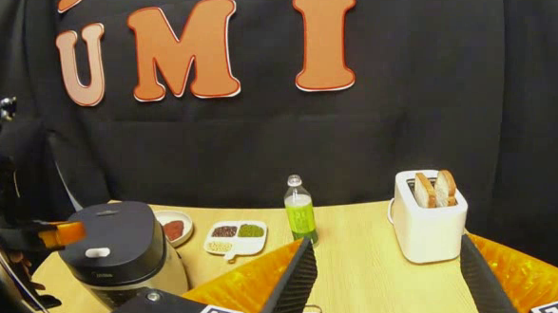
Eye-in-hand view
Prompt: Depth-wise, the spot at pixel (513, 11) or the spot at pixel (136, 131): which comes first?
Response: the spot at pixel (513, 11)

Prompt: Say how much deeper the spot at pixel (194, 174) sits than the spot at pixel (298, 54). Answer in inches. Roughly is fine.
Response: 8 inches

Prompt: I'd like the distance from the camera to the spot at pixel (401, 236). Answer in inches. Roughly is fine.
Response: 24 inches

